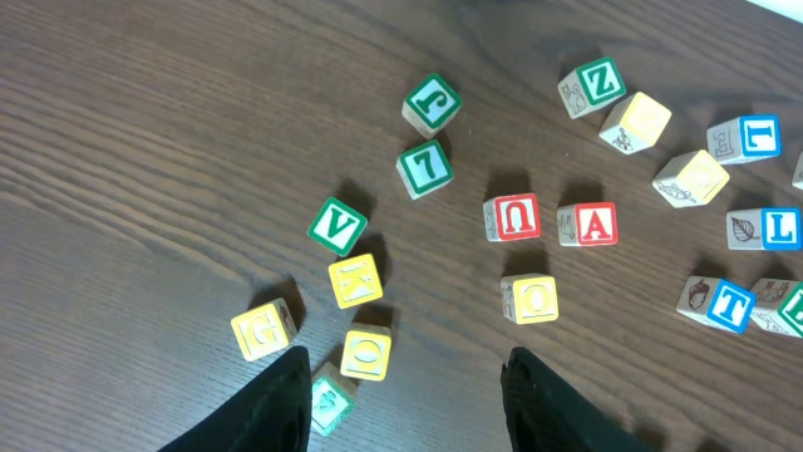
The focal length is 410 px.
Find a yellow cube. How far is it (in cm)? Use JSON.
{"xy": [353, 271], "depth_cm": 26.9}
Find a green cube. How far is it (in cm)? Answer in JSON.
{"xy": [339, 225], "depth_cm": 27.0}
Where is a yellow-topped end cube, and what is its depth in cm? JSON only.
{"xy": [528, 289], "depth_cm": 27.7}
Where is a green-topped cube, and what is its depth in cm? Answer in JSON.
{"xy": [422, 163], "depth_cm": 27.6}
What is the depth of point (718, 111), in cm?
32.4
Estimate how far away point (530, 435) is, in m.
0.079
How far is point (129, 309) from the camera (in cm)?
28.8
